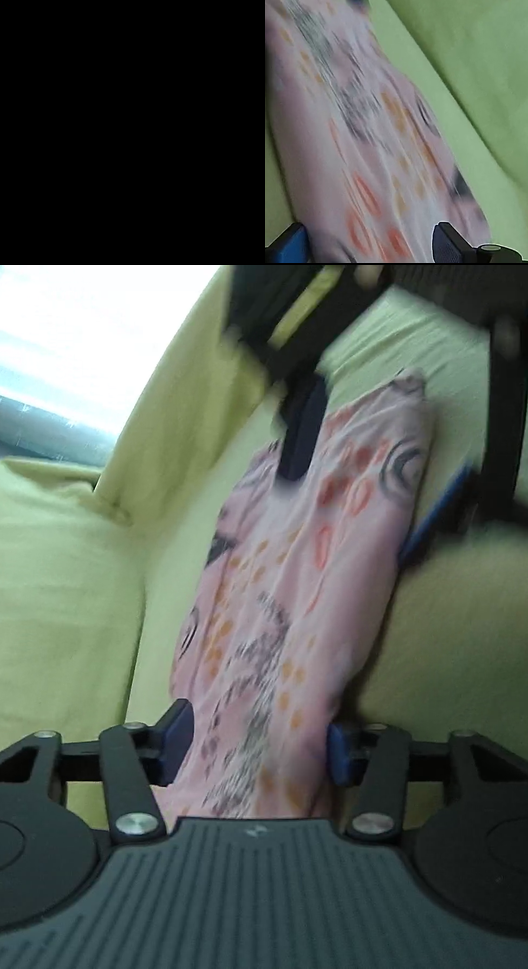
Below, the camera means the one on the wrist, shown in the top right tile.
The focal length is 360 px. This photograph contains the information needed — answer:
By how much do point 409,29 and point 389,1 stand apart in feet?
0.16

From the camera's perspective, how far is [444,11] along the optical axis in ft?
1.64

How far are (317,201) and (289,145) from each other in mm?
31

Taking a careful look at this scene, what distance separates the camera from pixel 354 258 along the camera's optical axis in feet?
0.50

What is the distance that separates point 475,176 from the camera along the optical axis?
45.3cm

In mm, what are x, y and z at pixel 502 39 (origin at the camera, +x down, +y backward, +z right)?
(-136, -513, 158)

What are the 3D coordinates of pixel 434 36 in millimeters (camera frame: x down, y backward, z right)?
(-137, -515, 56)

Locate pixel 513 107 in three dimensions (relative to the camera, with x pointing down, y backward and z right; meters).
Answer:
(-0.040, -0.565, 0.187)

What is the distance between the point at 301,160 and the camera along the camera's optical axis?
165 millimetres

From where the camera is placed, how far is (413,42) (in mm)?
499

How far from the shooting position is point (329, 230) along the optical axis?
15.4 cm

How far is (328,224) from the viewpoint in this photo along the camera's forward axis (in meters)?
0.15

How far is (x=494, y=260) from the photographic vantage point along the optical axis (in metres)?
0.09

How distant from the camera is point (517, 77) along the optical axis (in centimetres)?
54.0
